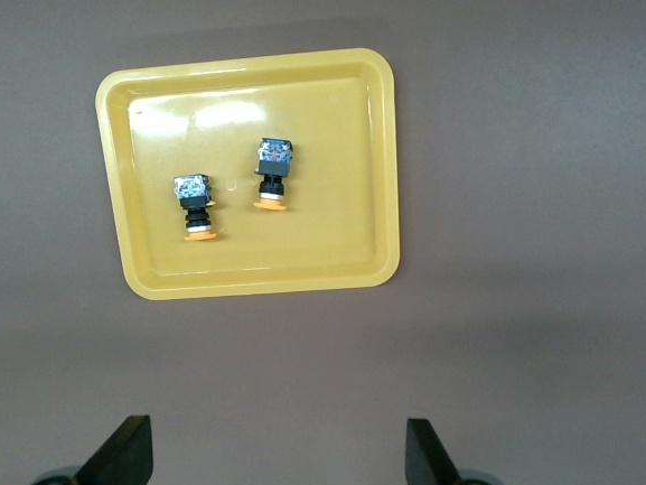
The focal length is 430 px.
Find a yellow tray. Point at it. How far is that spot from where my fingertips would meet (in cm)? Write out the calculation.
Where the fingertips would meet: at (283, 428), depth: about 16.4 cm
Yellow tray: at (195, 118), depth: about 51.3 cm
Ahead = object depth - fingertip depth = 51.3 - 16.4 = 34.9 cm
Right of the fingertips: about -12.8 cm
Down from the fingertips: about -24.1 cm
Distance = sqrt(ahead^2 + right^2 + down^2) = sqrt(34.9^2 + (-12.8)^2 + (-24.1)^2) = 44.3 cm
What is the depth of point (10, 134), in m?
0.525
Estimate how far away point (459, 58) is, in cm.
48.7
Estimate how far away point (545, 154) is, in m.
0.504
